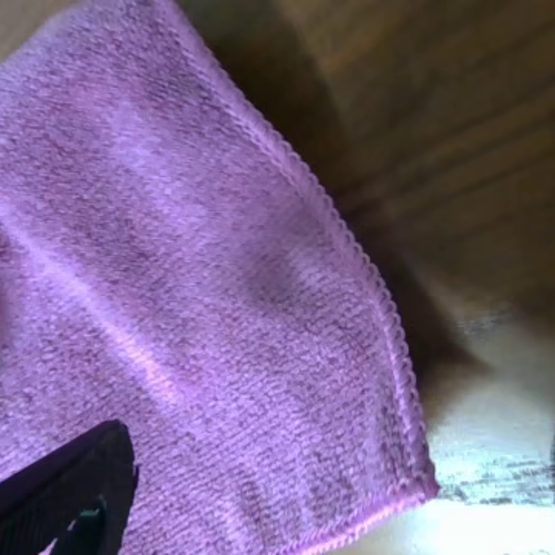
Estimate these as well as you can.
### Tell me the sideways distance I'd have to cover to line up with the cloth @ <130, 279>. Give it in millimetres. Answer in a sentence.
The left/right displacement of the cloth @ <130, 279> relative to the tool tip is 51 mm left.

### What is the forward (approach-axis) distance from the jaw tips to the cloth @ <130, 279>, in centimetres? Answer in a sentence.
In the pointing direction, the distance still to close between the jaws and the cloth @ <130, 279> is 4.0 cm.

